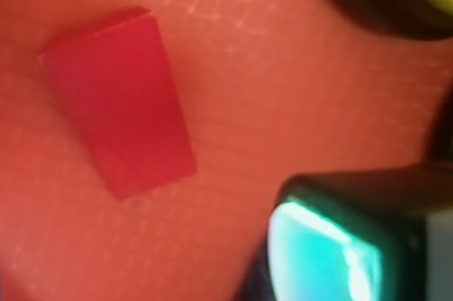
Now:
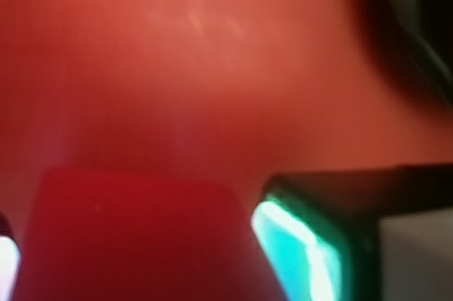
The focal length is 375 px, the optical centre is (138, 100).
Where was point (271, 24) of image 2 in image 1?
out of view
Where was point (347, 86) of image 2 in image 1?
out of view
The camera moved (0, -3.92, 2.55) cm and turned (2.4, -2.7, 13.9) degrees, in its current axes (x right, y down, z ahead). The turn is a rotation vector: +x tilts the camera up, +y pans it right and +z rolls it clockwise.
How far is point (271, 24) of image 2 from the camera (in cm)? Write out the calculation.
Same point in image 1: out of view, so can't triangulate
Depth ~ 8.4 cm
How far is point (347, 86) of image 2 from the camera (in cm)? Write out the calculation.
Same point in image 1: out of view, so can't triangulate
Depth ~ 9.0 cm
